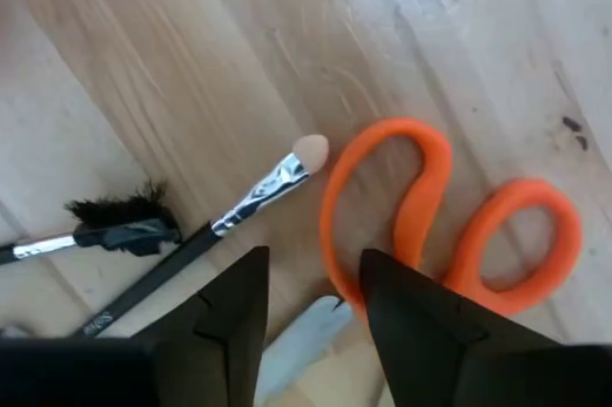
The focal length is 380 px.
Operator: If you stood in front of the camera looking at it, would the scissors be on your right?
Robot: no
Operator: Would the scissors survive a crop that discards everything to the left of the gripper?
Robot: yes
